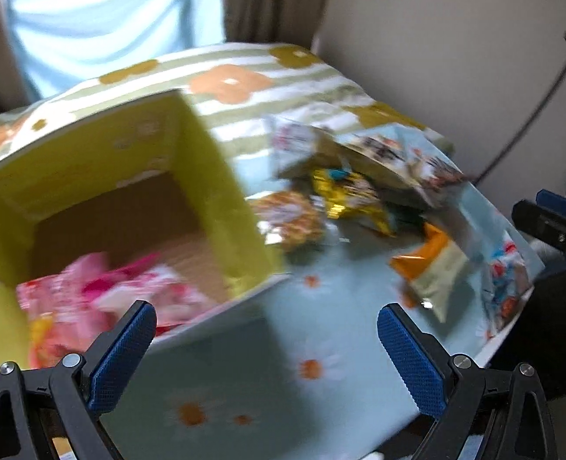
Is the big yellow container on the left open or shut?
Open
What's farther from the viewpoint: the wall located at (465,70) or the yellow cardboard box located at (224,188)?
It would be the wall.
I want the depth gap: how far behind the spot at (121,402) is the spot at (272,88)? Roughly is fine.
Looks like 68 cm.
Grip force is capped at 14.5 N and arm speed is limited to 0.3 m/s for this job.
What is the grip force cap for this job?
14.5 N
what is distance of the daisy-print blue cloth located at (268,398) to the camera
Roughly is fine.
Its depth is about 23 cm.
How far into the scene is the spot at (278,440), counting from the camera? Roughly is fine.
Looks like 21 cm.
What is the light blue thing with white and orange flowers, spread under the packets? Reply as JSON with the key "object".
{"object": "tablecloth"}
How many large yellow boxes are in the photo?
One
